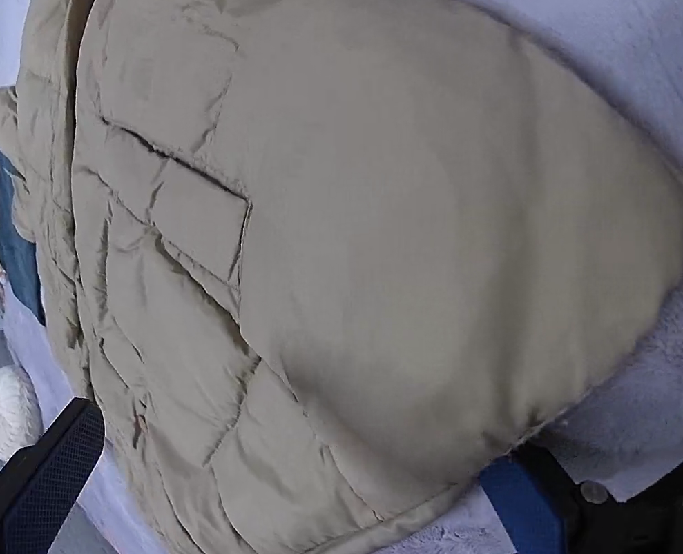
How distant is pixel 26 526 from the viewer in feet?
0.178

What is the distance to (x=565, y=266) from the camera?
0.070 metres

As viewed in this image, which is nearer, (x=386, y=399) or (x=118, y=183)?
(x=386, y=399)

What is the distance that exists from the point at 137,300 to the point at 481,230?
0.523ft

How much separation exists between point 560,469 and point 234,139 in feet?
0.392

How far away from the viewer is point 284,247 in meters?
0.107

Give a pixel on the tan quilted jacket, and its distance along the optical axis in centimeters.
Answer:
(293, 225), 10.4 centimeters

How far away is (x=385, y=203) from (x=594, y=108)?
0.154 ft

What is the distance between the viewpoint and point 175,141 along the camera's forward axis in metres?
0.133

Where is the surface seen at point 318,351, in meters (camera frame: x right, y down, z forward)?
(-0.006, 0.018, 0.103)

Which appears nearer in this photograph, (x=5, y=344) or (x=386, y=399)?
(x=386, y=399)

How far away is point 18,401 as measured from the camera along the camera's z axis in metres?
1.101

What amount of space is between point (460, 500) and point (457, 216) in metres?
0.076

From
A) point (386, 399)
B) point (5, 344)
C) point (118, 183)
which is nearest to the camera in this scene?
point (386, 399)

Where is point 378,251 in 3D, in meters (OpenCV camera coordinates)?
(0.008, -0.005, 0.088)

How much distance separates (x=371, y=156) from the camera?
0.283 feet

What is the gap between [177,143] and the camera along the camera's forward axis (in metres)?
0.133

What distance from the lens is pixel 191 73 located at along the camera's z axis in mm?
121
